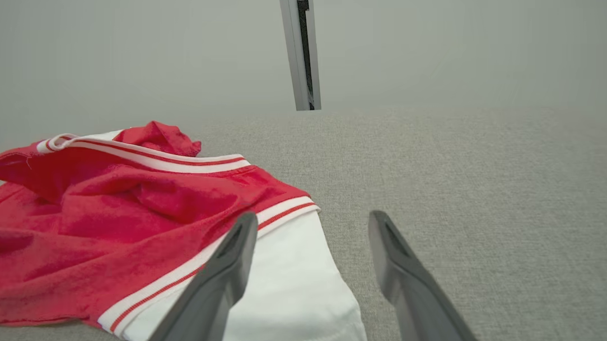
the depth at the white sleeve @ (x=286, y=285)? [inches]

6.5 in

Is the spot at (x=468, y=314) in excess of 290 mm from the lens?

no

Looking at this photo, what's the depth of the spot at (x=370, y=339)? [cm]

14.5 cm

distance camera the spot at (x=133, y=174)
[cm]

21.3 cm

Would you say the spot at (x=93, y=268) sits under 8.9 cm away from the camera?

no

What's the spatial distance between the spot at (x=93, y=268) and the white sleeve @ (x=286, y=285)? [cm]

12.1 cm

